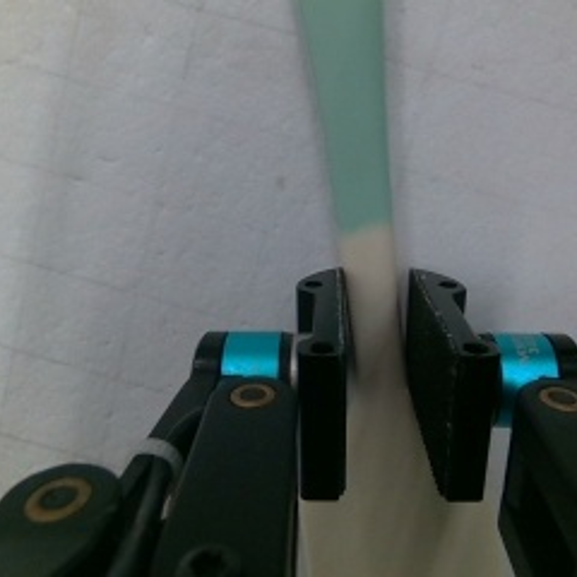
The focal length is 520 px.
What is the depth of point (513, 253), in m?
0.107
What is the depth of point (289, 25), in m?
0.103
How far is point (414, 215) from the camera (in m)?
0.106
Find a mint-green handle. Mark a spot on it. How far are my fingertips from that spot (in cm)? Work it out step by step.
Where the fingertips would meet: at (371, 323), depth ≈ 11.4 cm
Mint-green handle: at (359, 102), depth ≈ 10.3 cm
Forward = object depth - fingertip depth = 10.3 - 11.4 = -1.1 cm
Right of the fingertips ≈ -0.3 cm
Down from the fingertips ≈ -4.4 cm
Straight-line distance = √(forward² + right² + down²) = √((-1.1)² + (-0.3)² + (-4.4)²) = 4.5 cm
